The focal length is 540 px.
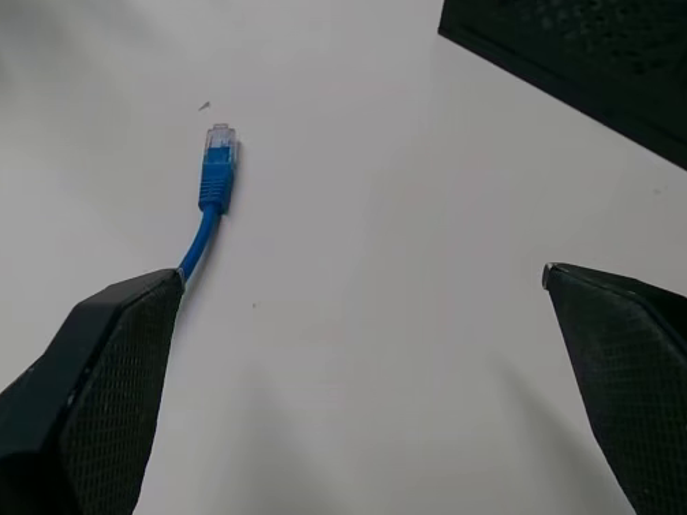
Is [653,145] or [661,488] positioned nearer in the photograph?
[661,488]

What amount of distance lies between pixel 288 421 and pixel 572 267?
8.7 cm

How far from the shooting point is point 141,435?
0.261 feet

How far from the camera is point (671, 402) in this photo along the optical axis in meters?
0.07

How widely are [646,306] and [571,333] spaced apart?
2.2 centimetres

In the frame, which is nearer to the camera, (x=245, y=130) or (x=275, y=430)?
(x=275, y=430)

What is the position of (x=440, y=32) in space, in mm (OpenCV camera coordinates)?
(48, -113, 268)

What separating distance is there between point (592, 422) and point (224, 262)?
128 mm

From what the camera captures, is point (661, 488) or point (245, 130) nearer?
point (661, 488)

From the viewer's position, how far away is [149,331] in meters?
0.08

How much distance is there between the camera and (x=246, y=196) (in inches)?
8.05

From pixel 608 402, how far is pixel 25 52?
285 millimetres

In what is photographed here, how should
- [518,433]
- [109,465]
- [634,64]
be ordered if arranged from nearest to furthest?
[109,465] < [518,433] < [634,64]

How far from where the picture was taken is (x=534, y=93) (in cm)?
24.5

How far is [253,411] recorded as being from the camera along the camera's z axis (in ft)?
0.49

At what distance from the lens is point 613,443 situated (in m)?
0.09

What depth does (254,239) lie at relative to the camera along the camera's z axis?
0.19 m

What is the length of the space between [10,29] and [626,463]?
313 millimetres

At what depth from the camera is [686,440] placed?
0.07m

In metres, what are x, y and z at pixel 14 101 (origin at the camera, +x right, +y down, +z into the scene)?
(-0.150, -0.071, 0.233)

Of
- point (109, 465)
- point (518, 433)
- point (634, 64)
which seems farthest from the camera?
point (634, 64)

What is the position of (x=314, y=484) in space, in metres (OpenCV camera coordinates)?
(-0.007, 0.058, 0.139)
